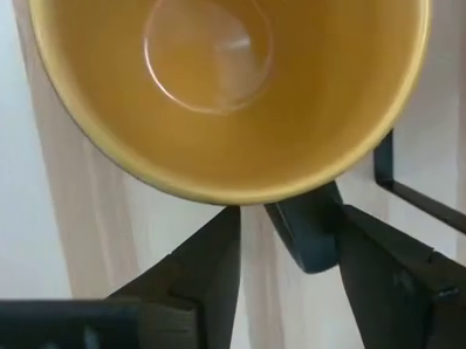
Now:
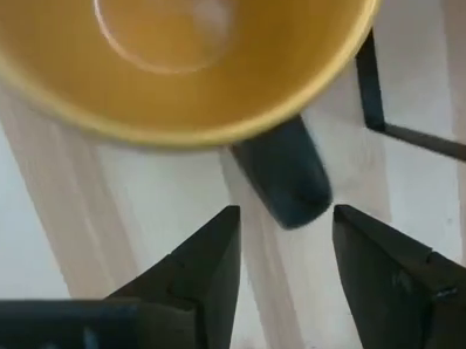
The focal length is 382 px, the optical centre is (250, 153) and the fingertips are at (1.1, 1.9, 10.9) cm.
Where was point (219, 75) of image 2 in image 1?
[245, 120]
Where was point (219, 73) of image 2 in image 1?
[246, 118]
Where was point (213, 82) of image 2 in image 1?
[239, 126]
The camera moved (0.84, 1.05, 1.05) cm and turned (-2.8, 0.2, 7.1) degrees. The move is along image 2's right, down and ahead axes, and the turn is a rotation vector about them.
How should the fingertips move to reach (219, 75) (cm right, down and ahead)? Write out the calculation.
In image 1: (245, 120)
Lens distortion: small
Corrected for the turn = (245, 120) rotated by (2.8, -0.2, -7.1) degrees = (238, 102)
Disparity in y = 102 - 75 = 27 px
Pixels from centre = 102 - 153 = -51 px
Depth = (focal length · move down - pixels from centre · move ahead) / disparity = (382 · 1.05 - (-51) · 1.05) / 27 = (401.1 - (-53.55)) / 27 = 454.65 / 27 = 16.8 cm
Right of the camera = (x - centre x) · depth / focal length = (219 - 250) · 16.8 / 382 = -1.4 cm
Down from the camera = (y - centre y) · depth / focal length = (75 - 153) · 16.8 / 382 = -3.4 cm
Offset = (right, down, depth) - fingertips = (-1.4, -3.4, 16.8) - (1.1, 1.9, 10.9) = (-2.5, -5.3, 5.9) cm
Is that point where the fingertips would close? no
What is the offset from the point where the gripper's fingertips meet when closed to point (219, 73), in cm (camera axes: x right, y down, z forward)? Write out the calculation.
In image 1: (246, 118)
Lens distortion: small
Corrected for the turn = (246, 118) rotated by (2.8, -0.2, -7.1) degrees = (239, 100)
Disparity in y = 100 - 73 = 27 px
Pixels from centre = 100 - 153 = -53 px
Depth = (focal length · move down - pixels from centre · move ahead) / disparity = (382 · 1.05 - (-53) · 1.05) / 27 = (401.1 - (-55.65)) / 27 = 456.75 / 27 = 16.9 cm
Right of the camera = (x - centre x) · depth / focal length = (219 - 250) · 16.9 / 382 = -1.4 cm
Down from the camera = (y - centre y) · depth / focal length = (73 - 153) · 16.9 / 382 = -3.5 cm
Offset = (right, down, depth) - fingertips = (-1.4, -3.5, 16.9) - (1.1, 1.9, 10.9) = (-2.5, -5.4, 6.0) cm
Is that point where the fingertips would close? no
